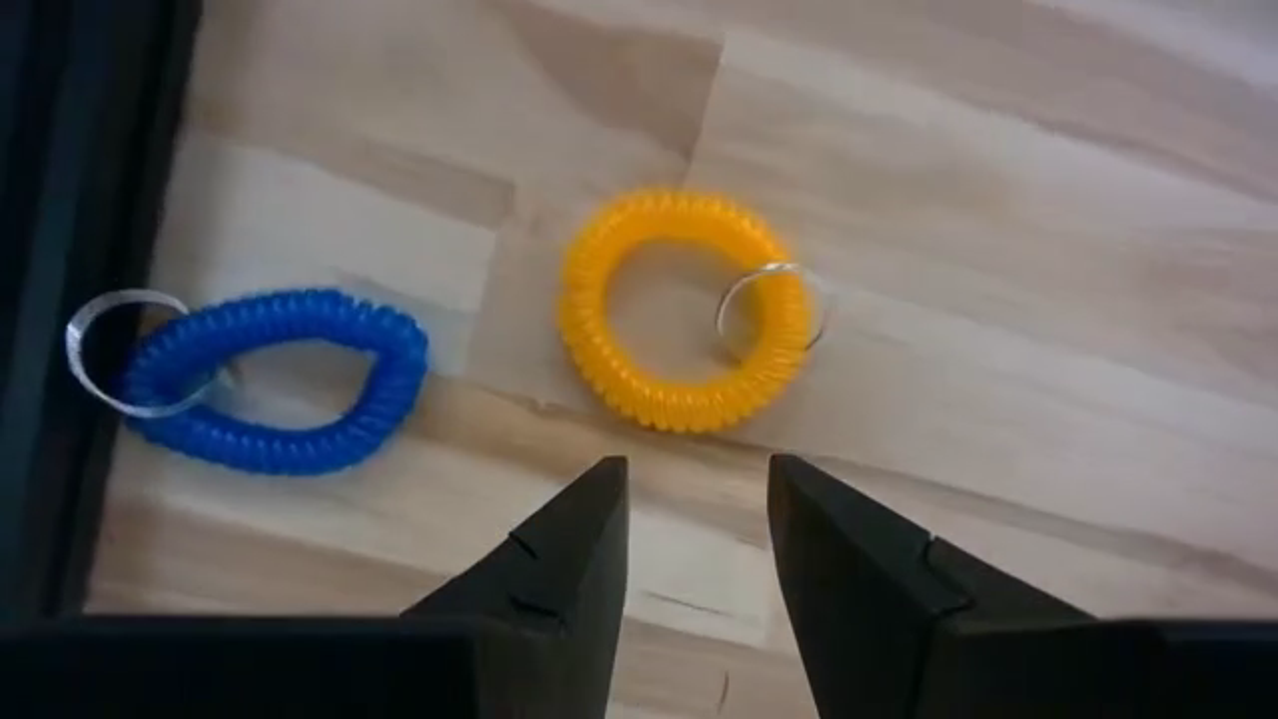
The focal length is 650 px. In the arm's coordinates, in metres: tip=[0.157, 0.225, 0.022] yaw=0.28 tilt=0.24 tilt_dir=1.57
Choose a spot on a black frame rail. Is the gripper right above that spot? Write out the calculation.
Black frame rail: pixel (80, 260)
Spot straight below the gripper: (683, 438)
Gap right in the image ≈ -0.111 m
Gap up in the image ≈ 0.038 m
Image right, in the arm's axes = (cos(yaw), sin(yaw)) = (cos(0.28), sin(0.28)) = (0.961, 0.276)
Image up, in the arm's axes = (-sin(yaw), cos(yaw)) = (-0.276, 0.961)
Move = gap right · image right + gap up · image up = -0.111 · (0.961, 0.276) + 0.038 · (-0.276, 0.961) = (-0.117, 0.006) m
Goal = tip + move = (0.157, 0.225) + (-0.117, 0.006) = (0.040, 0.231) m
Distance to move = √((-0.117)² + 0.006²) = 0.117 m
Lined up (within 0.02 m)? 0.117 ≥ 0.02, so no
